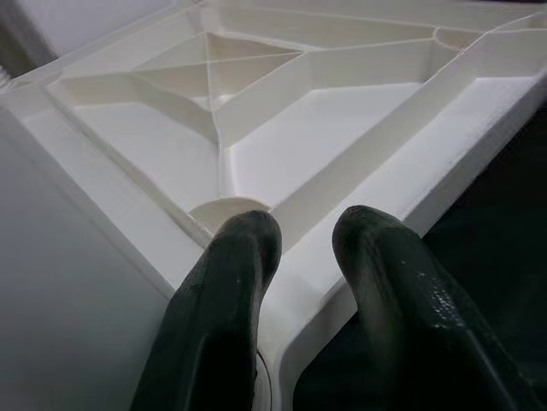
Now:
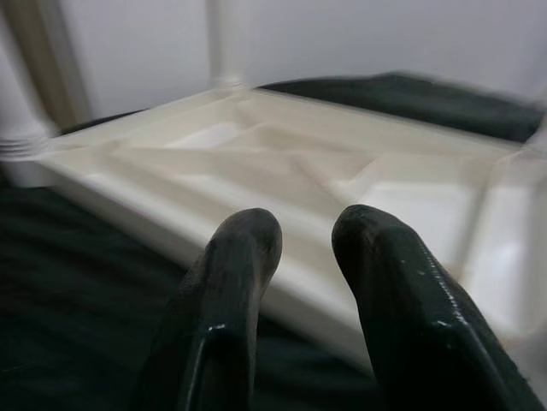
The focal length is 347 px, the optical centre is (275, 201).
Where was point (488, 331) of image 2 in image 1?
on the gripper
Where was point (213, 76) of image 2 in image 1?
out of view
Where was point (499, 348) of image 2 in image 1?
on the gripper
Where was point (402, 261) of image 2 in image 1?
on the gripper
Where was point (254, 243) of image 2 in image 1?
on the gripper
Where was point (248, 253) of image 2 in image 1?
on the gripper
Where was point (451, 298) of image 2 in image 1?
on the gripper
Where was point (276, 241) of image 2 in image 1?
on the gripper
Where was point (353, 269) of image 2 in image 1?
on the gripper
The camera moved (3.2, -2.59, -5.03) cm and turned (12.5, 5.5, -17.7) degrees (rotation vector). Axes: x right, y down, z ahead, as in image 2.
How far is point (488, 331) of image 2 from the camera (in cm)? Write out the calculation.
Match in image 1: it moves with the camera, so can't triangulate
Depth: about 5.8 cm
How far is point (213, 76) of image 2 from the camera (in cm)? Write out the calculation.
Match in image 1: out of view, so can't triangulate
Depth: about 57.5 cm
